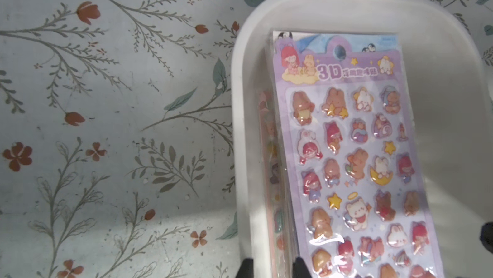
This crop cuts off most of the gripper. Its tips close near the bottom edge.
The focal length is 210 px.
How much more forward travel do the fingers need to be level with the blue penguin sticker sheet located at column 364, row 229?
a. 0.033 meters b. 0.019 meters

a

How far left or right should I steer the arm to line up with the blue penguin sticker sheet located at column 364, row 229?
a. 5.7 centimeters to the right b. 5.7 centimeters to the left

a

